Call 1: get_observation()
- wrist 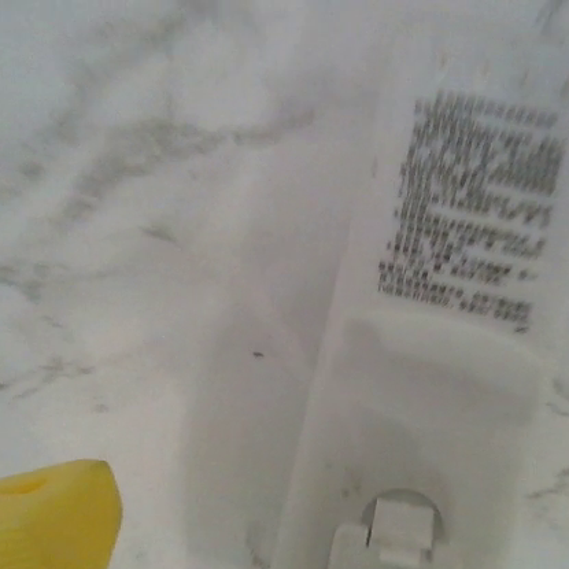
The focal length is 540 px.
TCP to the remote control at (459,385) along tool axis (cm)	1.9
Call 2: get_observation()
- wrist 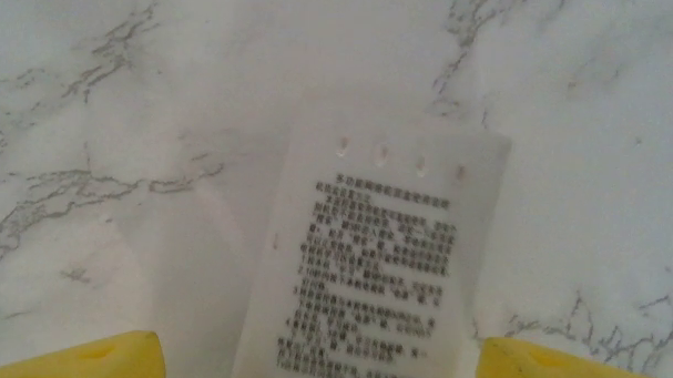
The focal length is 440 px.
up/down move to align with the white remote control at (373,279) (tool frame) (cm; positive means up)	1.7
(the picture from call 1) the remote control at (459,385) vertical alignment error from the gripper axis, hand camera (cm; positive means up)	1.0
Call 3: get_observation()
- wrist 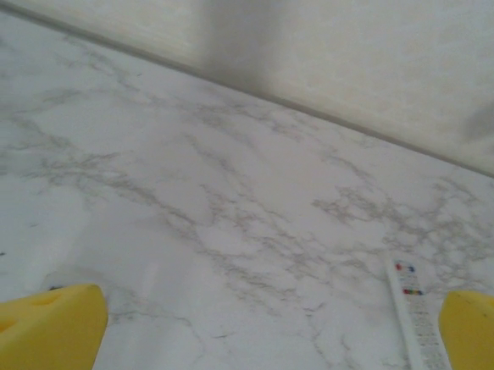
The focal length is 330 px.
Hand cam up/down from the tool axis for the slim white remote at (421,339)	down
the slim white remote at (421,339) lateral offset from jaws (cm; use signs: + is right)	17.6
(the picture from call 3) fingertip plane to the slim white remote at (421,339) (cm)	19.5
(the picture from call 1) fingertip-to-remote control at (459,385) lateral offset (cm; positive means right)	1.8
